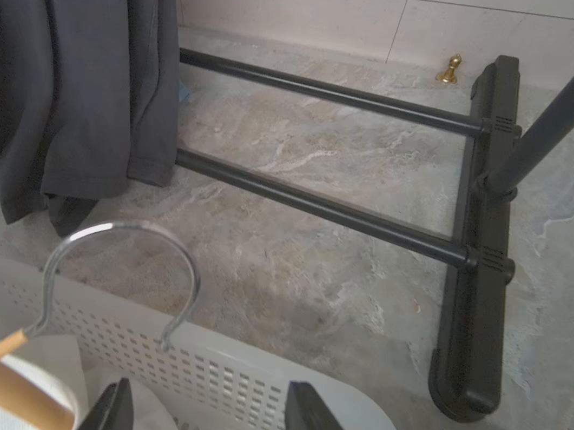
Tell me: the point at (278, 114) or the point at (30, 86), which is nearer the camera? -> The point at (30, 86).
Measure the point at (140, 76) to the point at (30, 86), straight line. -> Roughly 11.2 centimeters.
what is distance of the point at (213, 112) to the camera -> Roughly 47.9 centimeters.
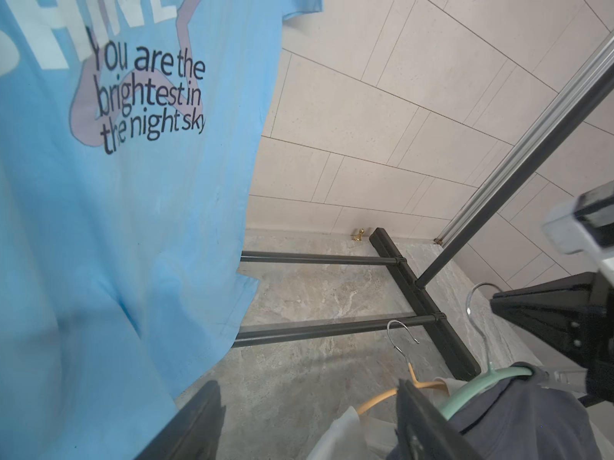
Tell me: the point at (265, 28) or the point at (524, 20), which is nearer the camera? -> The point at (265, 28).
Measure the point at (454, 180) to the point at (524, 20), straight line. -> Roughly 33.3 centimeters.
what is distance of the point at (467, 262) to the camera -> Roughly 82.7 centimeters.
